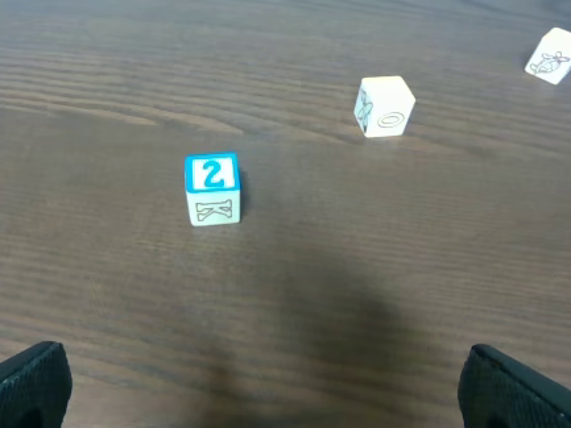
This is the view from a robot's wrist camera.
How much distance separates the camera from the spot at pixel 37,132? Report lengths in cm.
Roughly 29.2 centimetres.
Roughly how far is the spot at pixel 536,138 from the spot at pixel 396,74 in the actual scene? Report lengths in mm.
Roughly 118 millimetres.
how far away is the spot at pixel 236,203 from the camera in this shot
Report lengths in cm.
Roughly 24.3 centimetres.
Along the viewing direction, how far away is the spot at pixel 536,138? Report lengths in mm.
Roughly 327 millimetres.
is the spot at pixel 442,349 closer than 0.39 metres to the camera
Yes.
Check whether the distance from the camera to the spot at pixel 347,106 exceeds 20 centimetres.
Yes.
